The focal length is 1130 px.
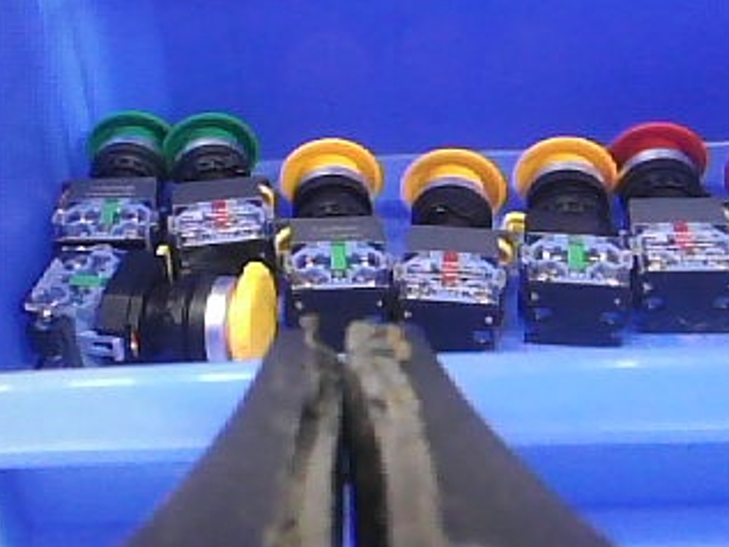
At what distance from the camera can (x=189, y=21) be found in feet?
1.389

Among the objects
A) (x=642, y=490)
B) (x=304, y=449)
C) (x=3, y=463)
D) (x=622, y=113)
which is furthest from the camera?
(x=622, y=113)

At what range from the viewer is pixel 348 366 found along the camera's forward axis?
10.6 centimetres

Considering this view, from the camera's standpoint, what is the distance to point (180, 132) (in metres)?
0.430

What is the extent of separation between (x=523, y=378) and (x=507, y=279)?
0.766 ft

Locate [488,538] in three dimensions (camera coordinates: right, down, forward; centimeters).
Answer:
(0.8, 1.7, 7.6)

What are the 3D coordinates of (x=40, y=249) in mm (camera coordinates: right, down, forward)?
(-112, -8, 390)

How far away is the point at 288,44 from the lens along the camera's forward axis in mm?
430

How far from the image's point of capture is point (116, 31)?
42.5 centimetres

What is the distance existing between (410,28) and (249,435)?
0.354 metres

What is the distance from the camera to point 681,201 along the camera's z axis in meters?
0.391

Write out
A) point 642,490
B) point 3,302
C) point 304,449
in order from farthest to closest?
point 3,302 → point 642,490 → point 304,449

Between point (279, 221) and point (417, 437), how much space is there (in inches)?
12.14

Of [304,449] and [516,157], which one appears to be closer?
[304,449]

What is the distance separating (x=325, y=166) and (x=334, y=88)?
4.6 cm

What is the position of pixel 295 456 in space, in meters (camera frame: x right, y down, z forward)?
(-0.005, 0.014, 0.088)

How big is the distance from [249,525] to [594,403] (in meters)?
0.073

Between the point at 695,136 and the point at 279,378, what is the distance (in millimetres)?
346

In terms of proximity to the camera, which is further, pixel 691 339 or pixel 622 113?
pixel 622 113

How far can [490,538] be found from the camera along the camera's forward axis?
0.249ft

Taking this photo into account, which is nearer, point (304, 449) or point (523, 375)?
point (304, 449)

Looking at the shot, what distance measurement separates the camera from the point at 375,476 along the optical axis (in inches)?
3.78

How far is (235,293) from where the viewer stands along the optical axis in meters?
0.358
